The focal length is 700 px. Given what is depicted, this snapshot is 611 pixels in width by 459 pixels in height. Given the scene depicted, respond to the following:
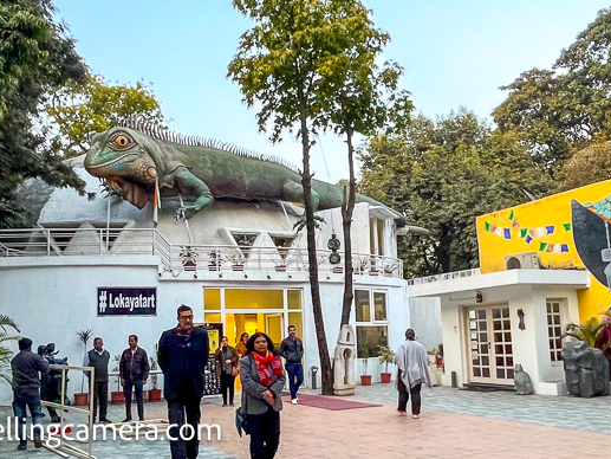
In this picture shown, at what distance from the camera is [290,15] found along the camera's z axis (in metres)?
15.7

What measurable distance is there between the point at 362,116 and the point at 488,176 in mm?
14935

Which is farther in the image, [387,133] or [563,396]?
[387,133]

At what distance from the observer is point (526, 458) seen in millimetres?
7196

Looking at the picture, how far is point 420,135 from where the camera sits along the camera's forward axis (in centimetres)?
3435

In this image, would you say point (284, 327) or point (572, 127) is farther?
point (572, 127)

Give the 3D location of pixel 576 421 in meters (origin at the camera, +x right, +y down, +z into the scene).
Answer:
(3.80, 2.70, 9.82)

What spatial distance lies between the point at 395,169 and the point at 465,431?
24.2 metres

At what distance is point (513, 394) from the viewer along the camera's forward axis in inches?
564

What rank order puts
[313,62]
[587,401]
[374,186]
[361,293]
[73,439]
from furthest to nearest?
[374,186] > [361,293] > [313,62] > [587,401] > [73,439]

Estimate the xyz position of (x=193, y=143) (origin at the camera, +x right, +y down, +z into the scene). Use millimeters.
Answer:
(-3411, -2606, 21521)

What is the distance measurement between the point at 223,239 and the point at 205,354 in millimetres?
14193

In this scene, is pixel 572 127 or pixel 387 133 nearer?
pixel 387 133

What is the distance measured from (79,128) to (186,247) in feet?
45.3

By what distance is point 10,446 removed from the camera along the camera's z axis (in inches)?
356

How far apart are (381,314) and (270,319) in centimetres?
361

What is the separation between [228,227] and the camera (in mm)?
21167

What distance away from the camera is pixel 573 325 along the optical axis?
14107 millimetres

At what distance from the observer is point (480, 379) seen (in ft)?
53.0

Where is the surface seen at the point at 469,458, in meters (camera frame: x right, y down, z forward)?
(1.72, 2.40, 7.35)

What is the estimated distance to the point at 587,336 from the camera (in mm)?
13892

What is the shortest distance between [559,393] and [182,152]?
12.4m

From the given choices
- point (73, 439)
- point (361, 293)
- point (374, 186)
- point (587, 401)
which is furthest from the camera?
point (374, 186)
